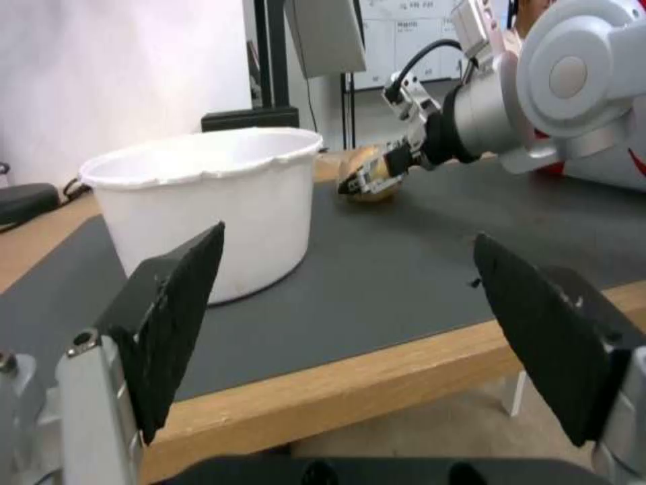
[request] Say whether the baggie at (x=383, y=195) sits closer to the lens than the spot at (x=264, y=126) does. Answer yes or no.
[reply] Yes
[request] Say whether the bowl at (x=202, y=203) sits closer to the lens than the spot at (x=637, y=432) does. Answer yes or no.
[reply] No
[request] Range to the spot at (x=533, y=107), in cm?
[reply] Estimated at 27.6 cm.
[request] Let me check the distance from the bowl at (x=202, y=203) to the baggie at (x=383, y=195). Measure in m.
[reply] Approximately 0.290 m.
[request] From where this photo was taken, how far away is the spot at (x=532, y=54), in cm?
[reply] Roughly 27.7 cm from the viewpoint.
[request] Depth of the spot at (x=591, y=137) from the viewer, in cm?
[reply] It's roughly 28.2 cm from the lens.
